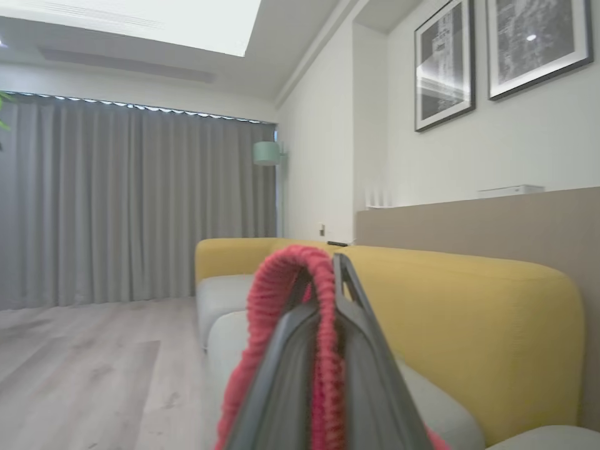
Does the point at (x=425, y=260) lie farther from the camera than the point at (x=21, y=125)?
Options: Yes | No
No
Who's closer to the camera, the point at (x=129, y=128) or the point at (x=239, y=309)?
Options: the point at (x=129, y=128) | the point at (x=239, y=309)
the point at (x=239, y=309)
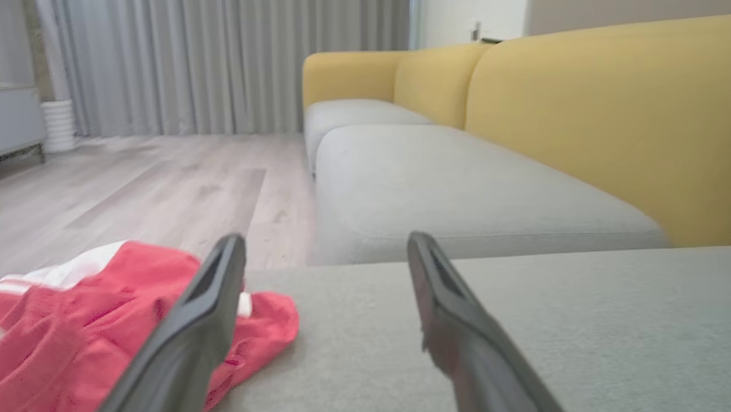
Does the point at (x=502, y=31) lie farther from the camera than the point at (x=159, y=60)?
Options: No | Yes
No
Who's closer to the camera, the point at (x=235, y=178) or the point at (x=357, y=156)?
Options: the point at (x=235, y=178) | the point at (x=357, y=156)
the point at (x=357, y=156)
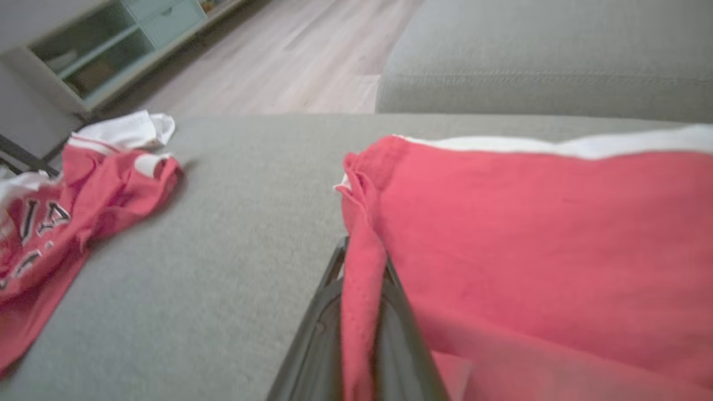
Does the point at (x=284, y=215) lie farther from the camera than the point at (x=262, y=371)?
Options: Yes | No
Yes
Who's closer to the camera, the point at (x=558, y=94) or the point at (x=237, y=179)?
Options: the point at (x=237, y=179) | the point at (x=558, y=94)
the point at (x=237, y=179)
